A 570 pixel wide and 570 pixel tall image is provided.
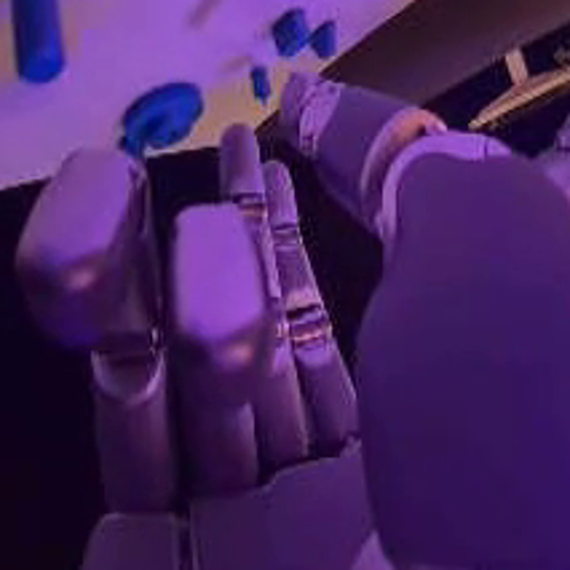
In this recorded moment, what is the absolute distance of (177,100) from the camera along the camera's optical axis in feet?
0.78

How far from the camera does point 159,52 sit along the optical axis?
0.19 meters

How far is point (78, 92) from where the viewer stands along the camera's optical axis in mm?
188

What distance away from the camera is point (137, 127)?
241 millimetres

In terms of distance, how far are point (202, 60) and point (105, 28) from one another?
0.08 m

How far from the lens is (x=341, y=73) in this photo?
34.7 cm

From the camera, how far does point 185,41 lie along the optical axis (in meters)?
0.20

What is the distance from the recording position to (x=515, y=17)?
0.34m

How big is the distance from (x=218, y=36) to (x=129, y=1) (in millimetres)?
68

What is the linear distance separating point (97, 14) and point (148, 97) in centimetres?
8.6

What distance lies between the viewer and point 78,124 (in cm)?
21.9

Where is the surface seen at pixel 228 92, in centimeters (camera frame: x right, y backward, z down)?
(-4.9, -27.6, -12.3)

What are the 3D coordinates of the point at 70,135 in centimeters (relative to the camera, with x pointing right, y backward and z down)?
(-15.3, -22.4, -7.7)

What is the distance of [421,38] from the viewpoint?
1.097 ft

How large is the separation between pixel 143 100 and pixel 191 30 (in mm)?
62

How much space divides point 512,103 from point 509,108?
0.105 feet

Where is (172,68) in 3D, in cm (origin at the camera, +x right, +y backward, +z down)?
(-7.7, -21.4, -10.9)

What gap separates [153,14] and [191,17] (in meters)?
0.02
